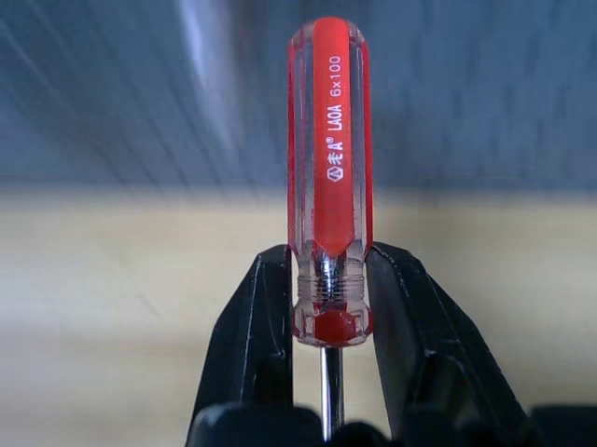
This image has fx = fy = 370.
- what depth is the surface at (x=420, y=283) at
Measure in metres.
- The camera is 0.080 m from the surface at (x=420, y=283).
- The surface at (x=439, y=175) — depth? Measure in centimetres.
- 22.9 cm from the camera.
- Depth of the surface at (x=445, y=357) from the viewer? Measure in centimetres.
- Around 6.3 cm.
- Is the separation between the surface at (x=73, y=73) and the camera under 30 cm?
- yes
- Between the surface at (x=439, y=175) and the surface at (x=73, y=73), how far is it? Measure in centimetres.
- approx 22.0 cm
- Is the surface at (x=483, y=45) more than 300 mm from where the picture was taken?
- no
